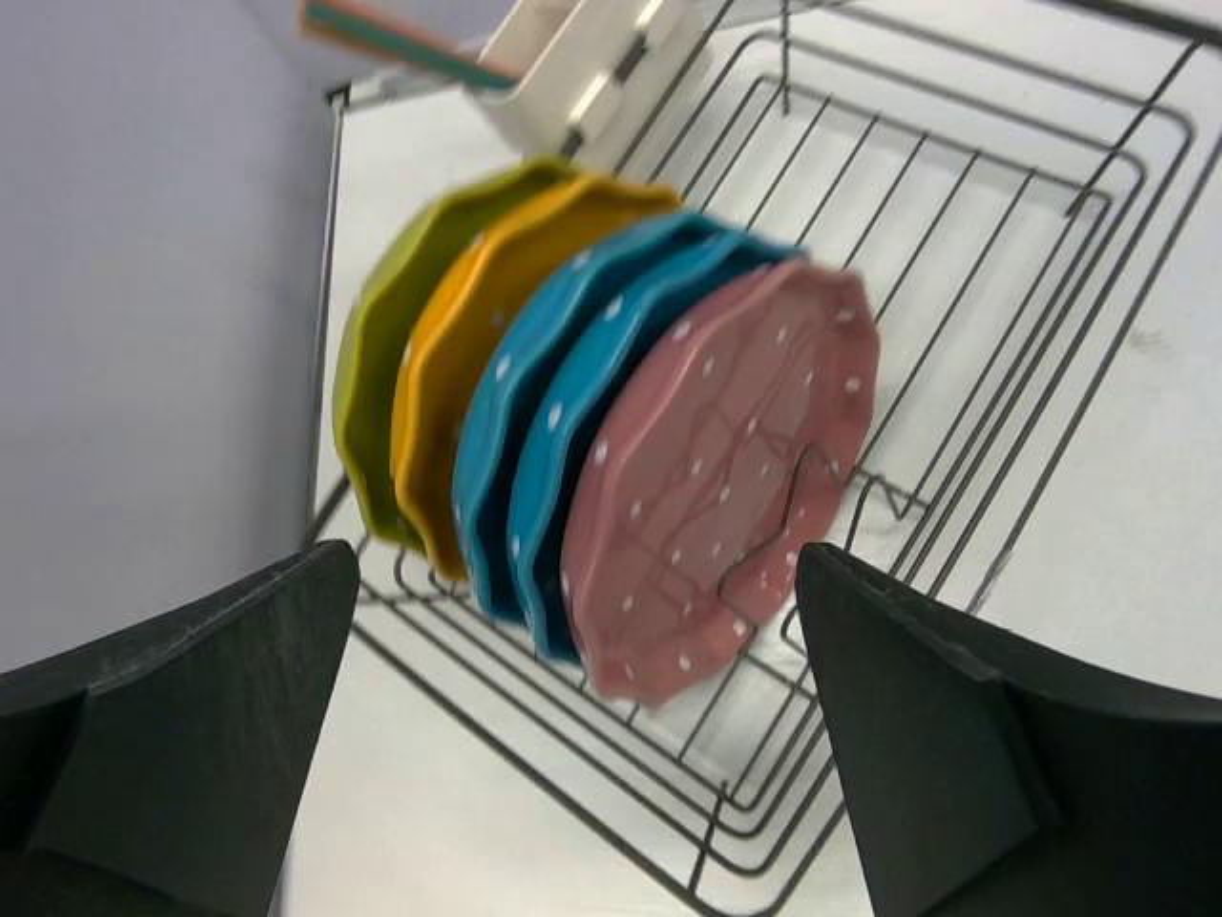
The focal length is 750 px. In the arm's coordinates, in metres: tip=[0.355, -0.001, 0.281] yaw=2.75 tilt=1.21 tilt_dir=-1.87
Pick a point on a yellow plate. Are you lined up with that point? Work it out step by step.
Yellow plate: pixel (506, 266)
Going straight down, the gripper lands at: (683, 637)
Gap right in the picture ≈ -0.049 m
Gap up in the picture ≈ 0.124 m
Picture right, in the arm's axes = (cos(yaw), sin(yaw)) = (cos(2.75), sin(2.75)) = (-0.924, 0.382)
Picture up, in the arm's axes = (-sin(yaw), cos(yaw)) = (-0.382, -0.924)
Move = gap right · picture right + gap up · picture up = -0.049 · (-0.924, 0.382) + 0.124 · (-0.382, -0.924) = (-0.002, -0.133) m
New position = tip + move = (0.355, -0.001) + (-0.002, -0.133) = (0.353, -0.134) m
Length of the move = √((-0.002)² + (-0.133)²) = 0.133 m
Lined up (within 0.02 m)? 0.133 ≥ 0.02, so no
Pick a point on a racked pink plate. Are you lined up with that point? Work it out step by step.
Racked pink plate: pixel (766, 373)
Going straight down, the gripper lands at: (683, 637)
Gap right in the picture ≈ 0.040 m
Gap up in the picture ≈ 0.087 m
Picture right, in the arm's axes = (cos(yaw), sin(yaw)) = (cos(2.75), sin(2.75)) = (-0.924, 0.382)
Picture up, in the arm's axes = (-sin(yaw), cos(yaw)) = (-0.382, -0.924)
Move = gap right · picture right + gap up · picture up = 0.040 · (-0.924, 0.382) + 0.087 · (-0.382, -0.924) = (-0.070, -0.065) m
New position = tip + move = (0.355, -0.001) + (-0.070, -0.065) = (0.285, -0.066) m
Length of the move = √((-0.070)² + (-0.065)²) = 0.096 m
Lined up (within 0.02 m)? 0.096 ≥ 0.02, so no
